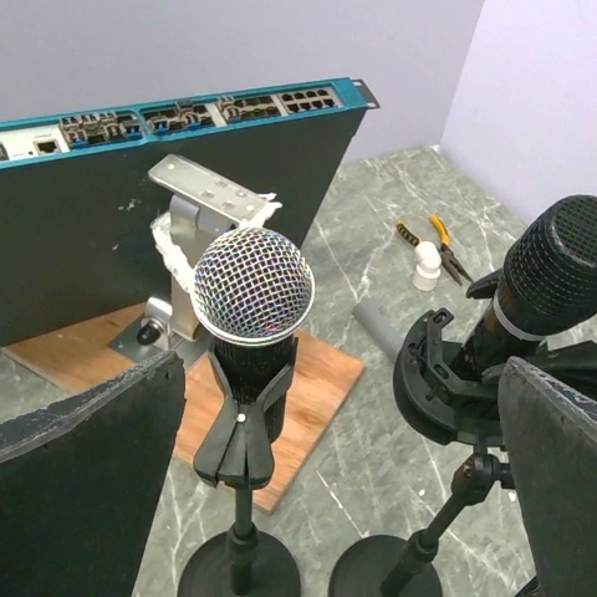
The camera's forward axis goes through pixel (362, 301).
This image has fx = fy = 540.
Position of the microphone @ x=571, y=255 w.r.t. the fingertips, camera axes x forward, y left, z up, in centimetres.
(5.2, -8.5, 3.5)
